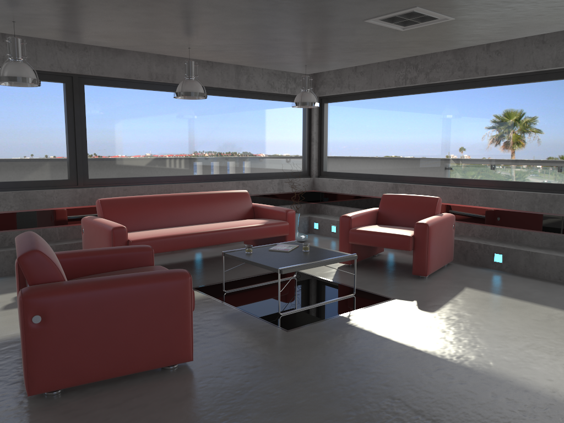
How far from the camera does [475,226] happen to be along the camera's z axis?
674 cm

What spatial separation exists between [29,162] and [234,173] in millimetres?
3141

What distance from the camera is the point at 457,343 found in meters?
3.79

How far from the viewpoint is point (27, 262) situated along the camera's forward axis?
2950 mm

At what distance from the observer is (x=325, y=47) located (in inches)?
218

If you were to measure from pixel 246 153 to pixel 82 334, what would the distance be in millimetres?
5668

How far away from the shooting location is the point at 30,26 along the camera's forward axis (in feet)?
15.2

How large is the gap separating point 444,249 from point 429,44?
96.1 inches

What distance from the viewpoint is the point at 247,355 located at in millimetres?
3555

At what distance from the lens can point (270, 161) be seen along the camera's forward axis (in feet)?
28.4

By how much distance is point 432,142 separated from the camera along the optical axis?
24.1ft

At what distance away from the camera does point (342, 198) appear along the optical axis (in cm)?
863

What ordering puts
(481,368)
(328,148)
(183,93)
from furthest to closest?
(328,148), (183,93), (481,368)

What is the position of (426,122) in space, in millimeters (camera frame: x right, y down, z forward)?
(2190, -1352, 7426)

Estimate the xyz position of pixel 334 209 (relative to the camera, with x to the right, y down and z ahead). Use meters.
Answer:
(0.94, -0.04, 8.82)

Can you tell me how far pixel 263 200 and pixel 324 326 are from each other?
14.9ft

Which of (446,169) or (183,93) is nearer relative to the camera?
(183,93)

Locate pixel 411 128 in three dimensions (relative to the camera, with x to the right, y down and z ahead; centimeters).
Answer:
(203, -129, 763)

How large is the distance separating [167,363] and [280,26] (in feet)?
10.3

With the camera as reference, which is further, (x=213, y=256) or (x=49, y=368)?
(x=213, y=256)

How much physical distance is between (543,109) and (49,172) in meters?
6.36

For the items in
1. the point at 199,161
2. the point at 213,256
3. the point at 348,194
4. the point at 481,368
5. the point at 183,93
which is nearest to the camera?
the point at 481,368

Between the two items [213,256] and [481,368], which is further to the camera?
[213,256]
